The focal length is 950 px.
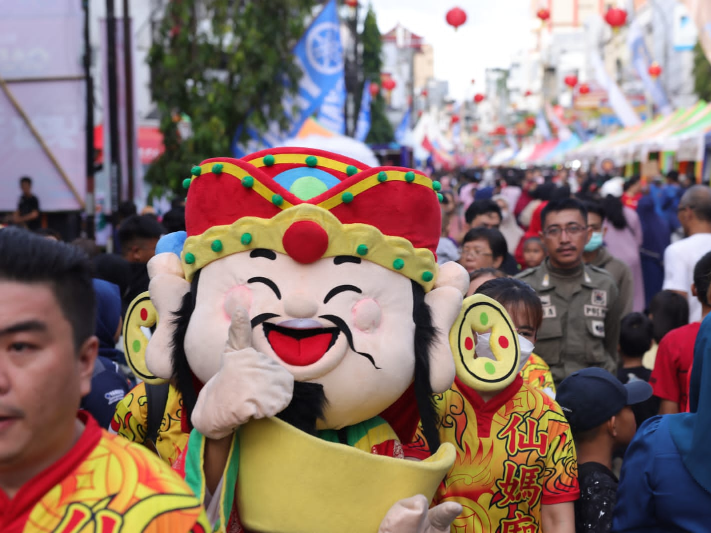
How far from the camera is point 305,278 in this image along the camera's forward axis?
2.42 meters

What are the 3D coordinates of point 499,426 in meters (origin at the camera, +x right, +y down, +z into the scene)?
(0.43, 0.48, 2.88)

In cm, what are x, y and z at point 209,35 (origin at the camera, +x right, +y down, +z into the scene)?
(-193, -304, 1258)

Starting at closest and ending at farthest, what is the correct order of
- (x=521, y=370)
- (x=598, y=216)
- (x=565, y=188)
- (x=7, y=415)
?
(x=7, y=415) → (x=521, y=370) → (x=598, y=216) → (x=565, y=188)

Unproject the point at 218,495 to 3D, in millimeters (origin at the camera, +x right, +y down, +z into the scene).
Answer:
(-334, 559, 2335)

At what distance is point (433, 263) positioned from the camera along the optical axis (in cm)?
260

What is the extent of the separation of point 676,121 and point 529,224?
1468 centimetres

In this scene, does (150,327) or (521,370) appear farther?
(521,370)

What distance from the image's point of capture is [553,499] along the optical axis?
2.91 metres

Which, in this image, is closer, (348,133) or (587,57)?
(348,133)

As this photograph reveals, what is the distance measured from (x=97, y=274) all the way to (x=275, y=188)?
3.52 meters

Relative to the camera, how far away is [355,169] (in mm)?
2588

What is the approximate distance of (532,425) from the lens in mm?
2907

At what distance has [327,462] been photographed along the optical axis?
235 cm

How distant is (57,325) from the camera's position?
1.69 meters

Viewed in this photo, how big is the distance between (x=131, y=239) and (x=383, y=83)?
3335cm

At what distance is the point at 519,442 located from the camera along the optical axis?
2873 mm

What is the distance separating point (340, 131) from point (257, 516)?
1166 centimetres

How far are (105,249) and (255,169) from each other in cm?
804

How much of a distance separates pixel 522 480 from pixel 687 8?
18743 millimetres

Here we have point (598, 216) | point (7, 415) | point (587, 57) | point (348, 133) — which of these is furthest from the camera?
point (587, 57)

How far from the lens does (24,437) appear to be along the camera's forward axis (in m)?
1.64

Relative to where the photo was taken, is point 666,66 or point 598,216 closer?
point 598,216
